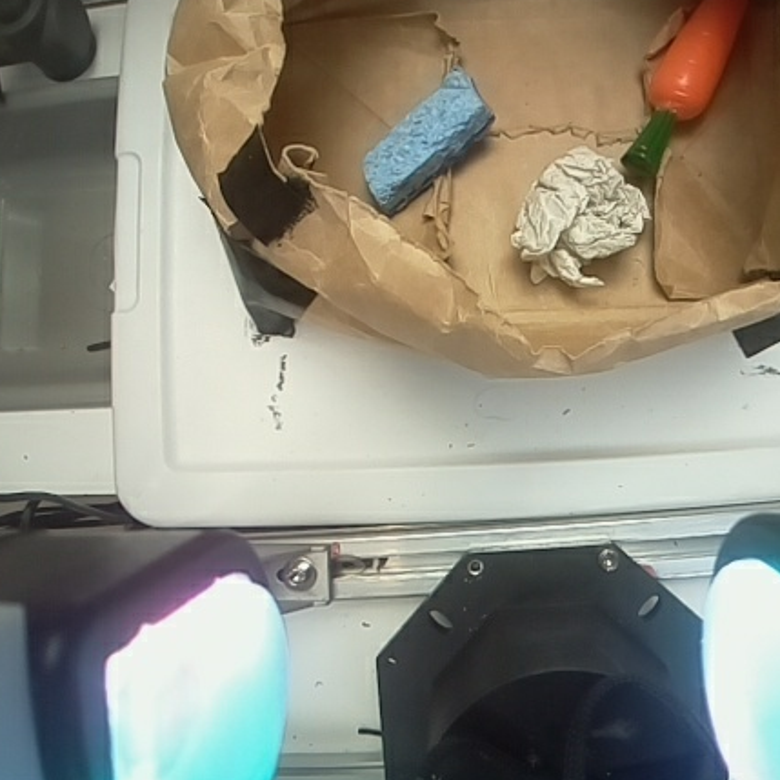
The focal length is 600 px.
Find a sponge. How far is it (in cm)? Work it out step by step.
Pixel: (428, 139)
Edges: (402, 120), (450, 167)
Span in the image = √((450 - 402)² + (167 - 120)²) = 67 px
True span ≈ 3.0 cm
Depth = focal length × true span / span in the image = 600 × 3.0 / 67 = 26.9 cm
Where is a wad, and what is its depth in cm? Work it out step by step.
Pixel: (580, 215)
Edges: (532, 187), (614, 254)
Span in the image = √((614 - 532)² + (254 - 187)²) = 106 px
True span ≈ 4.7 cm
Depth = focal length × true span / span in the image = 600 × 4.7 / 106 = 26.6 cm
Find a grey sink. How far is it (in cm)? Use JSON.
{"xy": [6, 260], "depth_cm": 32.1}
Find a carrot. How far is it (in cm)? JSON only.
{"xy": [697, 57], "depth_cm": 26.6}
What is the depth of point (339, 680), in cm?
27.3
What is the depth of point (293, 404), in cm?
28.2
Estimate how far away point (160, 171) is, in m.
0.292
